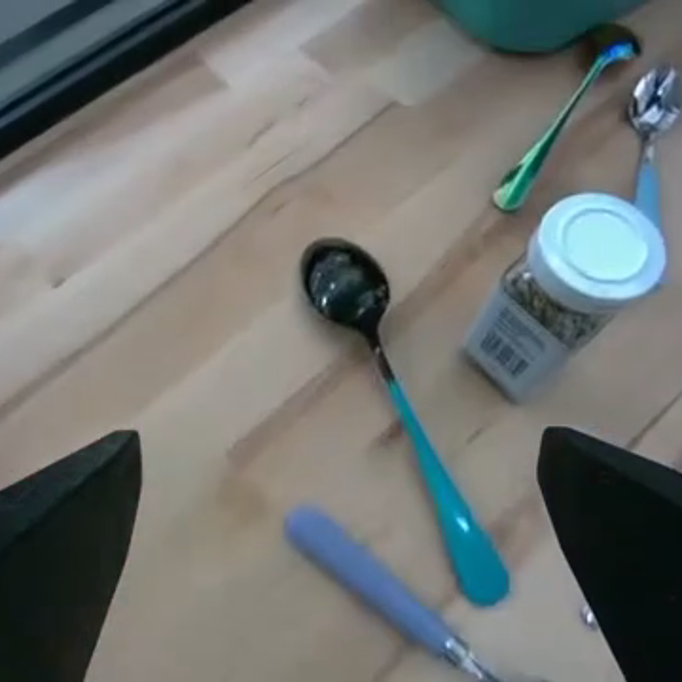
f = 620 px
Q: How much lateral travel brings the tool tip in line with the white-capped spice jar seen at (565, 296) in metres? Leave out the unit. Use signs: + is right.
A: 0.089
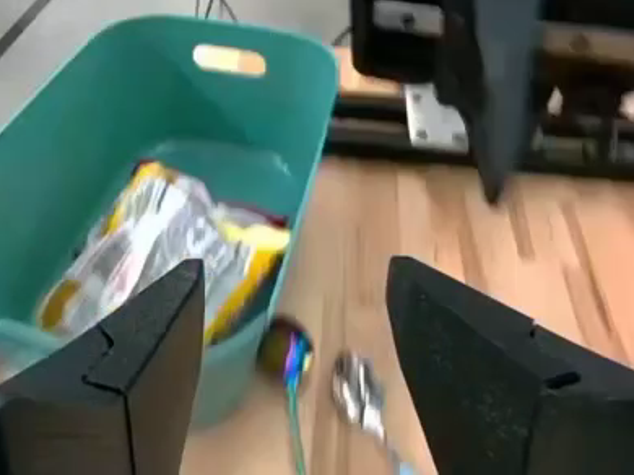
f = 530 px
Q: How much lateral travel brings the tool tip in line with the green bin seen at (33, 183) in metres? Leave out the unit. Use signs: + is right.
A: -0.150
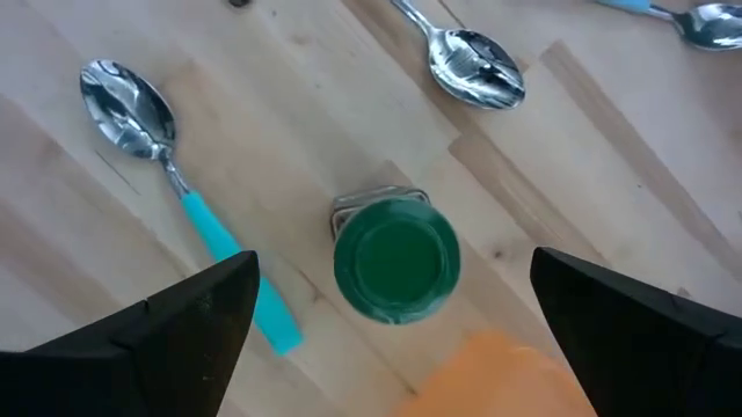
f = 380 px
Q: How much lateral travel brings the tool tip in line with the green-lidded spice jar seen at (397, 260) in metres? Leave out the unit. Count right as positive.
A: -0.001
